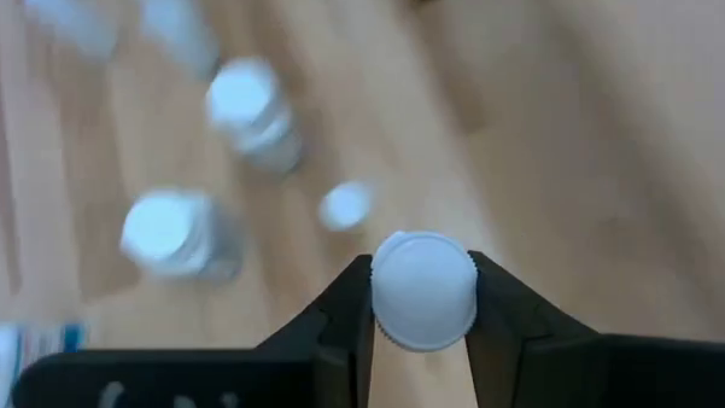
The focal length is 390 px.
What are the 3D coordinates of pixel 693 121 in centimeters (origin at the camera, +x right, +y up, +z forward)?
(26.9, 6.7, 31.0)

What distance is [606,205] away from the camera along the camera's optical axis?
296 mm

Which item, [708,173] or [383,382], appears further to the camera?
[708,173]

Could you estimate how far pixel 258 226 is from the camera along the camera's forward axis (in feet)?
1.014

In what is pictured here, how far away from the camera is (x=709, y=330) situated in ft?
0.877

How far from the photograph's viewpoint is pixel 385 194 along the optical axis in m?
0.309

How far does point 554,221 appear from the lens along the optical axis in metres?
0.295

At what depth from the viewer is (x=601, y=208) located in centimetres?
29.6

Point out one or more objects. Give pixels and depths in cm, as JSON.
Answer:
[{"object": "pale round cap", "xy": [424, 275], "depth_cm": 9.4}]

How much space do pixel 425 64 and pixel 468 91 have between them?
1.76 inches

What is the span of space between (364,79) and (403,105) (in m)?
0.042

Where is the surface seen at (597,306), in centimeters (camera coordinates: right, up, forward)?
(17.0, -7.4, 27.7)

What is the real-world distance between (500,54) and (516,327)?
12.85 inches

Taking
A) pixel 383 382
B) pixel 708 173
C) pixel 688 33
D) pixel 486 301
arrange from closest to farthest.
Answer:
pixel 486 301, pixel 383 382, pixel 708 173, pixel 688 33

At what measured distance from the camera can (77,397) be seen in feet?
0.120

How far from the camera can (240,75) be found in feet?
0.811

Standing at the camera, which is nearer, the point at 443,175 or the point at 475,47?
the point at 443,175

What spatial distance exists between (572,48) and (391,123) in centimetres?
17.3
